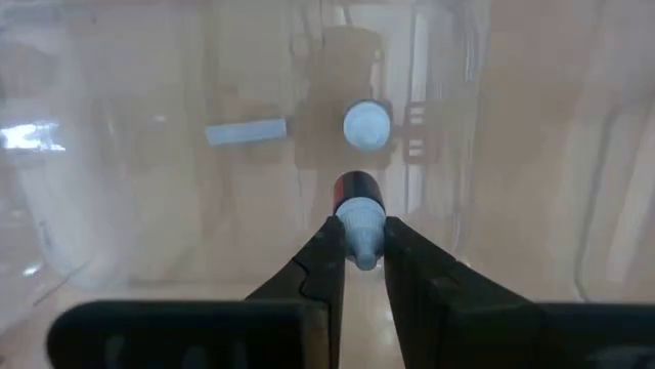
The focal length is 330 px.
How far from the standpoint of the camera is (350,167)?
0.535 feet

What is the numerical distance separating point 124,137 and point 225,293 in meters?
0.097

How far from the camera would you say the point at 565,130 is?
0.157 meters

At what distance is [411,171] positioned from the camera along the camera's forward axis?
164mm

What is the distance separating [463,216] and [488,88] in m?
0.064

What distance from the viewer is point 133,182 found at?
166mm

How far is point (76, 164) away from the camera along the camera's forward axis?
6.44 inches

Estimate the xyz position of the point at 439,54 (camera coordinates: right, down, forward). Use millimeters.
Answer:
(49, -58, 147)

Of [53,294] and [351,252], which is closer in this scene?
[351,252]

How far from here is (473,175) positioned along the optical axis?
0.164 meters

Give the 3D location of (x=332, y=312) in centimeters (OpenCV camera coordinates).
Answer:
(0.1, 2.9, 7.5)

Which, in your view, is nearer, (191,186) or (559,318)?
(559,318)

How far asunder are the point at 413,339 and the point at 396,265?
1.8 cm

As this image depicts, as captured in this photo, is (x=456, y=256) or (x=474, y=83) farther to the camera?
(x=456, y=256)

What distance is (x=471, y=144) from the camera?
159mm

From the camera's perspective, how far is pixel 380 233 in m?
0.099

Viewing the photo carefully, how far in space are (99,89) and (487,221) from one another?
0.656ft

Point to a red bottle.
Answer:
(357, 192)
